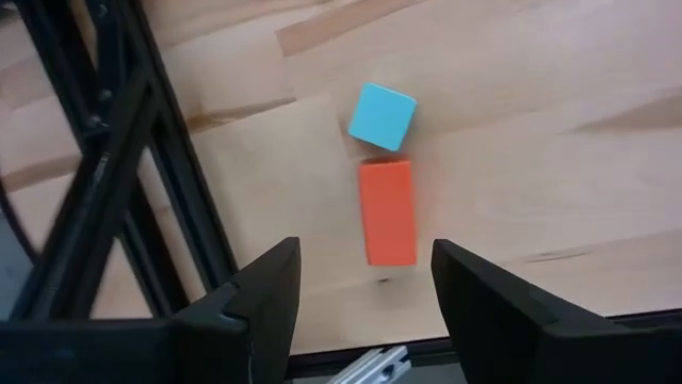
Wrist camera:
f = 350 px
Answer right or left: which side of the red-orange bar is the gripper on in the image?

Left

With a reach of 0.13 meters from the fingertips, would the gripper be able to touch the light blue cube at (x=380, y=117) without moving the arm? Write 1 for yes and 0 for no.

1

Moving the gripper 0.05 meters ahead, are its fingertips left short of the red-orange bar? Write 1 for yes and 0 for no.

1

